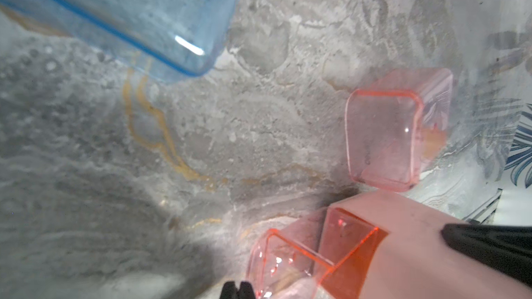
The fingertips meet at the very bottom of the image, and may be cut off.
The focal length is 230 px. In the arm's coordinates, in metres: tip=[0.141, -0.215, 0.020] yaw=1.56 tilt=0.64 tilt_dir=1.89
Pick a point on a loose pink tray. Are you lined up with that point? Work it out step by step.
Loose pink tray: at (386, 137)
Going straight down, the gripper lands at: (224, 277)
Offset right in the image ≈ 0.088 m
Offset up in the image ≈ 0.054 m
Image right, in the arm's axes = (cos(yaw), sin(yaw)) = (cos(1.56), sin(1.56)) = (0.011, 1.000)
Image up, in the arm's axes = (-sin(yaw), cos(yaw)) = (-1.000, 0.011)
Move = offset right * image right + offset up * image up = 0.088 * (0.011, 1.000) + 0.054 * (-1.000, 0.011) = (-0.053, 0.089) m
Target = tip + move = (0.141, -0.215) + (-0.053, 0.089) = (0.088, -0.126) m
Length of the move = sqrt((-0.053)^2 + 0.089^2) = 0.104 m
Lined up (within 0.02 m)? 0.104 >= 0.02, so no
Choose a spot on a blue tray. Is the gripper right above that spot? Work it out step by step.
Blue tray: at (128, 14)
Going straight down, the gripper lands at: (224, 277)
Offset right in the image ≈ -0.028 m
Offset up in the image ≈ 0.095 m
Image right, in the arm's axes = (cos(yaw), sin(yaw)) = (cos(1.56), sin(1.56)) = (0.011, 1.000)
Image up, in the arm's axes = (-sin(yaw), cos(yaw)) = (-1.000, 0.011)
Move = offset right * image right + offset up * image up = -0.028 * (0.011, 1.000) + 0.095 * (-1.000, 0.011) = (-0.095, -0.027) m
Target = tip + move = (0.141, -0.215) + (-0.095, -0.027) = (0.046, -0.242) m
Length of the move = sqrt((-0.095)^2 + (-0.027)^2) = 0.099 m
Lined up (within 0.02 m)? 0.099 >= 0.02, so no
